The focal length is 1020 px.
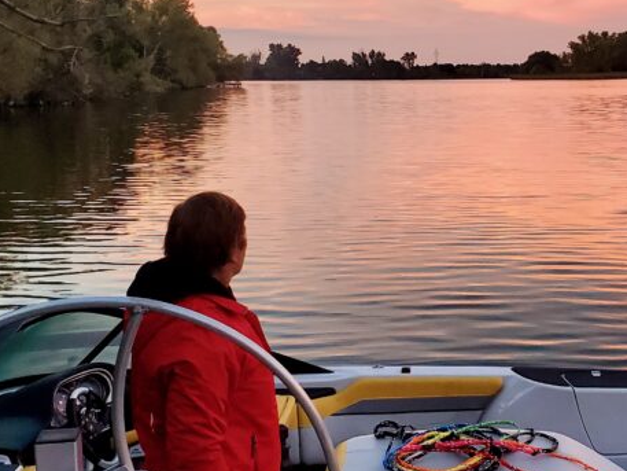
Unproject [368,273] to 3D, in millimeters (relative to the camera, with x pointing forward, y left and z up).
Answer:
(12157, -663, -459)

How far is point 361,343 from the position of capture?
31.0ft

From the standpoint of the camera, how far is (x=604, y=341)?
9.12 metres

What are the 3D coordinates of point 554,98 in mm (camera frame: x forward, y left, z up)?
(74118, -17932, 10240)

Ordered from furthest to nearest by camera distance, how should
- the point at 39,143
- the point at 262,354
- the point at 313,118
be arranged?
the point at 313,118 → the point at 39,143 → the point at 262,354

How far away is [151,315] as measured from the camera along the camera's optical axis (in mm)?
2450

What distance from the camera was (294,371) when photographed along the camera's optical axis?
4.24 metres

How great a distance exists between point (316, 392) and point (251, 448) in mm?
1731

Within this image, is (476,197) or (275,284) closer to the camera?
(275,284)

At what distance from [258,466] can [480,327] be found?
7.42 metres

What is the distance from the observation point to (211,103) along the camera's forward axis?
73.4 metres

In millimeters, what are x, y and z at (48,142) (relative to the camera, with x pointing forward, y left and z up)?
(36595, 8966, 3199)

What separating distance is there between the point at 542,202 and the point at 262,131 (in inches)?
1004

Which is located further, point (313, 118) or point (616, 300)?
point (313, 118)

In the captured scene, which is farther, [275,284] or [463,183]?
[463,183]

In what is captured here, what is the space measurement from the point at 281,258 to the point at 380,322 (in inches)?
138

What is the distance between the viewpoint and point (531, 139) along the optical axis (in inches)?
1275

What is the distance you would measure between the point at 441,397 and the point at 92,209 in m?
15.6

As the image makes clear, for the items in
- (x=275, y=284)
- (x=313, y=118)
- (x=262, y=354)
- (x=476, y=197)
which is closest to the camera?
(x=262, y=354)

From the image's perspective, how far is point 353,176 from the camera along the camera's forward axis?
76.3ft

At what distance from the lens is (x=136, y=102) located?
243ft

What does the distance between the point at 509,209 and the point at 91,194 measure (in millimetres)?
9013

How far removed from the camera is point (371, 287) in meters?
11.5
